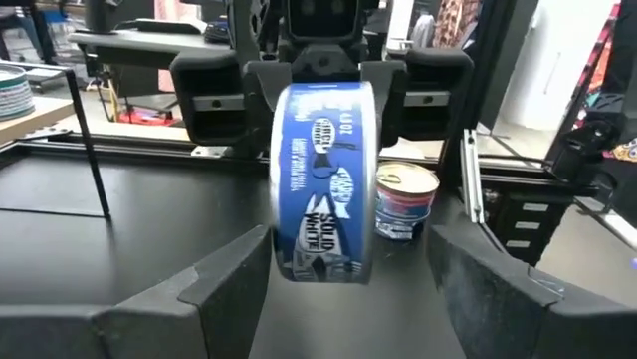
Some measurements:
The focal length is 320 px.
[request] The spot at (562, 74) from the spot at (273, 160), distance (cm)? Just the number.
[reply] 416.8
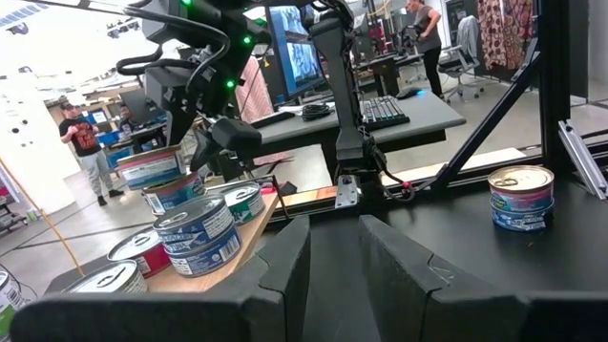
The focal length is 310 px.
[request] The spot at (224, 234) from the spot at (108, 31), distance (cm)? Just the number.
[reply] 520.5
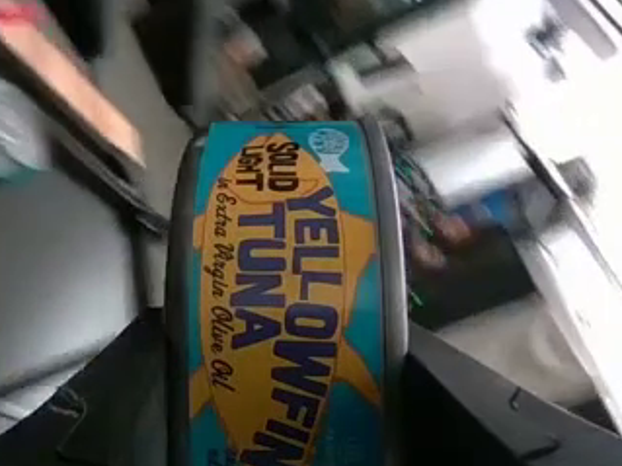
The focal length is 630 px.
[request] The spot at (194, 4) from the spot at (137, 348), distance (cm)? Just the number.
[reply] 22.1
